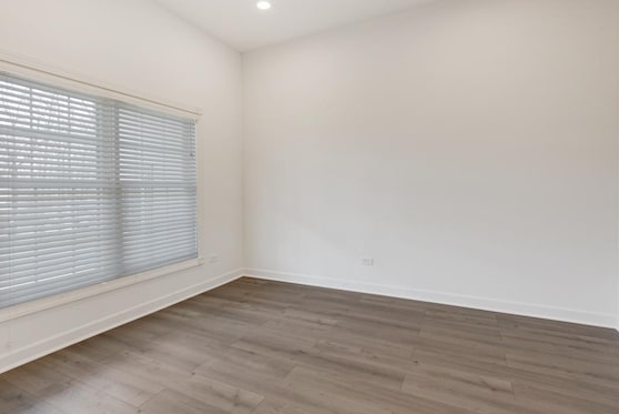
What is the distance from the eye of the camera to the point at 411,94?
145 inches

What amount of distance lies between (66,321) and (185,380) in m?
1.26

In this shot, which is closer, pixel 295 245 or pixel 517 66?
pixel 517 66

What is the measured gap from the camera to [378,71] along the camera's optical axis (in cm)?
383

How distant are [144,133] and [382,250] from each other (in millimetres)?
2908

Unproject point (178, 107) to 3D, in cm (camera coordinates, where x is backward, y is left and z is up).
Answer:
(-352, 147, 111)

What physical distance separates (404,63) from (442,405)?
131 inches

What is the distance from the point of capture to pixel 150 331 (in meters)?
2.82

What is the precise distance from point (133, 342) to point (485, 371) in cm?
270

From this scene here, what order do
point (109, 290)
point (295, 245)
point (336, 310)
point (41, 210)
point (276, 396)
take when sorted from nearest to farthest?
point (276, 396)
point (41, 210)
point (109, 290)
point (336, 310)
point (295, 245)

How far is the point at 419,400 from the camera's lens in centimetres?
193

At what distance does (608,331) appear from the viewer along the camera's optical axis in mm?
2929

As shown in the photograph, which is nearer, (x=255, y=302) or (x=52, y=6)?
(x=52, y=6)

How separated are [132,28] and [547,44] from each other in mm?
3954

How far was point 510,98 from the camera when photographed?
327cm

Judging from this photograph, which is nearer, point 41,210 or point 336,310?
point 41,210

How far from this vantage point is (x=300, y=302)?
143 inches

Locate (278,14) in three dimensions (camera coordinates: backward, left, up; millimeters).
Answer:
(-3681, 358, 2196)

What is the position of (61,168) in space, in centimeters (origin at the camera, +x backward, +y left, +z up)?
(-246, 199, 31)

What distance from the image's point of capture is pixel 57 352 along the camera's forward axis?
239cm

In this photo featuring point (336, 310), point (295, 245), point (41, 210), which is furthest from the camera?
point (295, 245)

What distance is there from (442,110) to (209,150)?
2.76m

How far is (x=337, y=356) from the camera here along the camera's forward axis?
96.2 inches
